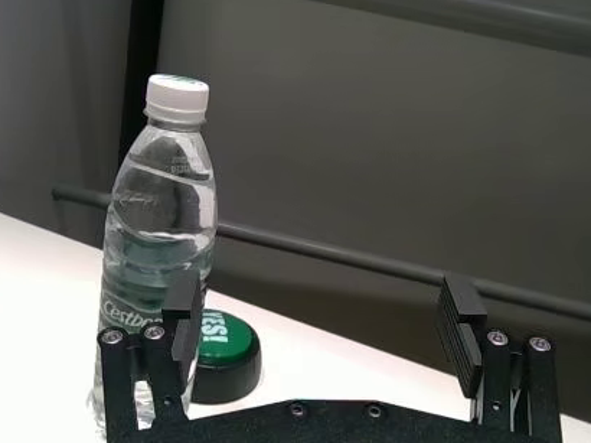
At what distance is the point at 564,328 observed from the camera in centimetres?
97.1

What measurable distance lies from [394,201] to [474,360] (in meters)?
0.803

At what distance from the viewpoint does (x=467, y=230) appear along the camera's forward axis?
938 millimetres

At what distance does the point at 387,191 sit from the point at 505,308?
0.290 meters

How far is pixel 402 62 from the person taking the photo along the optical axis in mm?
863

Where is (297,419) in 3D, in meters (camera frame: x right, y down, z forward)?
(0.000, 0.040, 0.115)

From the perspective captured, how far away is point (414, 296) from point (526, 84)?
393mm

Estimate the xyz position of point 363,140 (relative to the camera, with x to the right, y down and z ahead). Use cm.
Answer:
(10.9, -12.9, 91.2)

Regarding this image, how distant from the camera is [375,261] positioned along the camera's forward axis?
2.572ft

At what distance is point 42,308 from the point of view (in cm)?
45.8

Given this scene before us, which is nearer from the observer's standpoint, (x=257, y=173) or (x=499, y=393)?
(x=499, y=393)

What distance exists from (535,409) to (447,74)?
79.1 cm

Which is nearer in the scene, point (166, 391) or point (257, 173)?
point (166, 391)

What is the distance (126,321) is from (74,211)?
62.3 centimetres

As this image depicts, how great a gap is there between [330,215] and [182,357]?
828 mm

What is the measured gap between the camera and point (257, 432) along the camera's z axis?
11.2cm

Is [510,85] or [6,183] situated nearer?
[6,183]

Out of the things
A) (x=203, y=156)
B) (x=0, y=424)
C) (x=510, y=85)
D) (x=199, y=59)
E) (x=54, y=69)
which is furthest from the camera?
(x=199, y=59)

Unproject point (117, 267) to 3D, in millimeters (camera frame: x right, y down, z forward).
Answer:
(-92, 24, 292)

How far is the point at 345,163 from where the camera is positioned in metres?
0.931

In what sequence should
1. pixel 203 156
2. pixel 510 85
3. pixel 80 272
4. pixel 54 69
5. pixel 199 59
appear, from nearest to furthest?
pixel 203 156
pixel 80 272
pixel 54 69
pixel 510 85
pixel 199 59

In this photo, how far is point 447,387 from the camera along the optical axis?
471 millimetres

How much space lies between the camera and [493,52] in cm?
83.8
